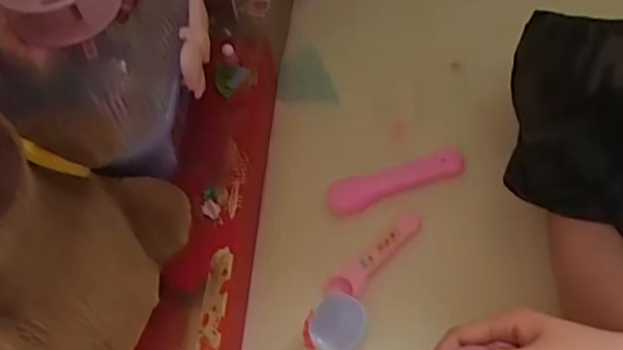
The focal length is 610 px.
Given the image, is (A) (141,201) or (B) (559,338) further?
(A) (141,201)

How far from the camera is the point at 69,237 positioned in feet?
1.13

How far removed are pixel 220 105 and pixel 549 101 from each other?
10.37 inches

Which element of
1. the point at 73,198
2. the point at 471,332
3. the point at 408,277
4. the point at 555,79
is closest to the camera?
the point at 73,198

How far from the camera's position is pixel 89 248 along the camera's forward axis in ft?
1.17

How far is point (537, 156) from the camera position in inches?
16.75

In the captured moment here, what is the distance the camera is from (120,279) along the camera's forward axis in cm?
37.6

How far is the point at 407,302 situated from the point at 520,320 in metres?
0.13

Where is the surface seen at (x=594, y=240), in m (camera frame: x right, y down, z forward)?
(0.188, 0.044, 0.408)

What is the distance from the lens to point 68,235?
0.34 m

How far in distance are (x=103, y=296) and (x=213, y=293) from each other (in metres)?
0.10

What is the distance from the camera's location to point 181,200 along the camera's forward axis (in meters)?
0.41

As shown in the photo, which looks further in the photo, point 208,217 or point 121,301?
point 208,217

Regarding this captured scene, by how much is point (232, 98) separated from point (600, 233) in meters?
0.31

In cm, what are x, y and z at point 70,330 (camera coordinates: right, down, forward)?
(-13.4, 8.7, 34.2)

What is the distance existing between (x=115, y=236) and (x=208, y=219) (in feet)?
0.32

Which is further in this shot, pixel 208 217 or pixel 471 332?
pixel 208 217

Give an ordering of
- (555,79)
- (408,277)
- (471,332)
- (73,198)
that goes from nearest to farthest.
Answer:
1. (73,198)
2. (471,332)
3. (555,79)
4. (408,277)

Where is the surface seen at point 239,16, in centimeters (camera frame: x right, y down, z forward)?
(-7.0, -15.4, 59.4)

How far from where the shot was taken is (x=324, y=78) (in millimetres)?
723

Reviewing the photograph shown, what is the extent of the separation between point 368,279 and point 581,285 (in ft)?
0.54

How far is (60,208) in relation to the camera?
0.34 m

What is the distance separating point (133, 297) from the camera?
0.38m
